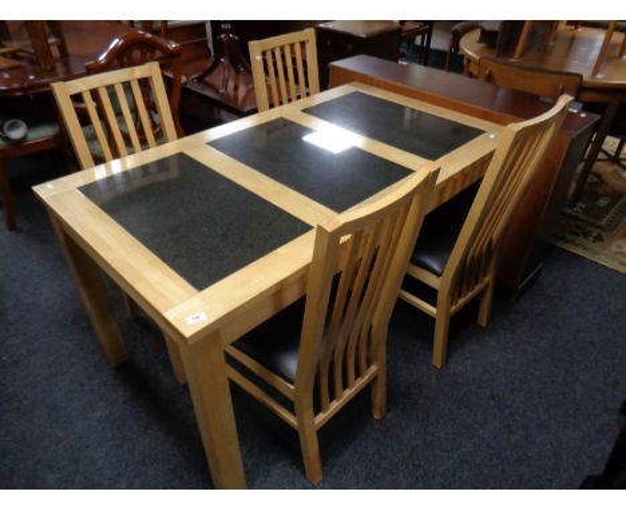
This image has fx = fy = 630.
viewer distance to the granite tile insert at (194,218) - 184 cm
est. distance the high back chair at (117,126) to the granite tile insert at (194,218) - 68 cm
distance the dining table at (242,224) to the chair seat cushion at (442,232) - 88 cm
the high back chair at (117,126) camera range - 229 cm
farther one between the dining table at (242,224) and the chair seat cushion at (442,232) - The chair seat cushion
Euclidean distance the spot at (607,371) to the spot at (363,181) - 125 cm
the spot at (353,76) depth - 284 cm
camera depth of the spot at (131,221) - 182 cm
